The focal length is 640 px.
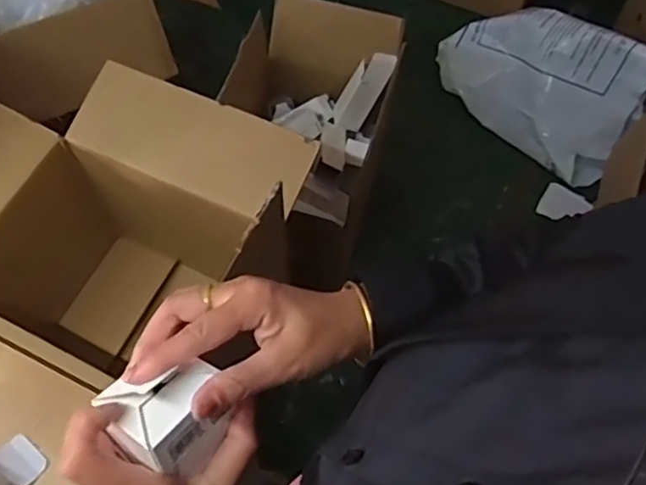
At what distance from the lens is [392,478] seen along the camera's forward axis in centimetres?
30.1

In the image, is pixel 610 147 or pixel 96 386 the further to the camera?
pixel 610 147

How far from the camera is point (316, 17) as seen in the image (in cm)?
154.0

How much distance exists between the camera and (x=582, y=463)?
0.236 m

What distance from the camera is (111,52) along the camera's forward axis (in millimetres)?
1480

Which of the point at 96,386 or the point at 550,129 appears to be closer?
the point at 96,386

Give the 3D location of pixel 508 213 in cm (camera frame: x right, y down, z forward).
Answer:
(51.7, -8.2, 180.2)

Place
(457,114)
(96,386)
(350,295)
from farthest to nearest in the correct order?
(457,114), (96,386), (350,295)

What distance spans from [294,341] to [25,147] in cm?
86.5

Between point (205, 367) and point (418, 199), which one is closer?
point (205, 367)

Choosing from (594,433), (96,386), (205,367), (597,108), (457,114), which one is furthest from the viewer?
(457,114)

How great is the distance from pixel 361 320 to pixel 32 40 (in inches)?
51.05

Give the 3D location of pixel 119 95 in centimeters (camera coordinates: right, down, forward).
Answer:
(-32.9, -23.8, 102.7)

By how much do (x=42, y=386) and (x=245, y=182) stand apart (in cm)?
44.1

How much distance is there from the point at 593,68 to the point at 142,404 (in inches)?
63.43

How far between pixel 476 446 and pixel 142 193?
3.246 feet

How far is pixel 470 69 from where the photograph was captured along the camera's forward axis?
1908 millimetres

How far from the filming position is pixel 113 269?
1316mm

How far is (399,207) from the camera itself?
1.747 m

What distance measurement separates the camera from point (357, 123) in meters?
1.589

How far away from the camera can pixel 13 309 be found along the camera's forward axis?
1.174 metres

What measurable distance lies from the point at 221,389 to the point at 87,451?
82 mm

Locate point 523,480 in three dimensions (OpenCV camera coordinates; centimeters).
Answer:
(7.8, 9.2, 25.1)
